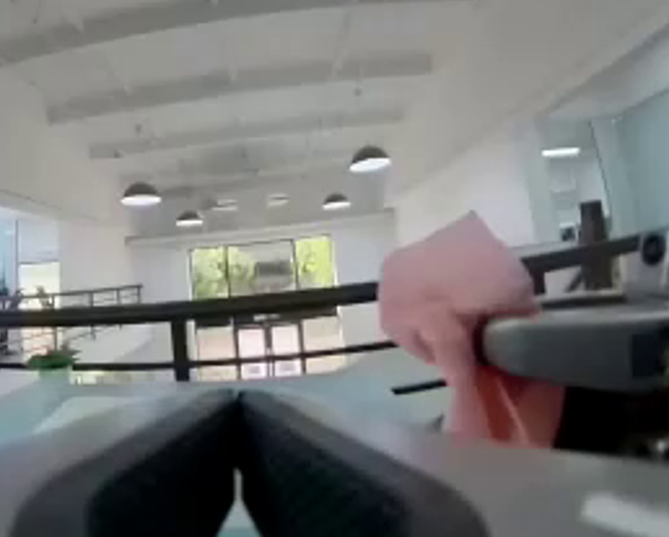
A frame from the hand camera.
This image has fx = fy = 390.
The segment joining the surface at 278,60 and the surface at 11,79 has a length of 3.57m.
By my estimate, the surface at 55,177 is 4.88m from the camera.
The estimated depth of the surface at 265,24 from the camera is 3.82m.
Of the pair the surface at 11,79 and the surface at 40,110, the one farther out is the surface at 40,110.
Checking the surface at 58,405 against the surface at 60,237, the farther from the camera turns out to be the surface at 60,237.
The surface at 278,60 appears at a camera distance of 4.68m.
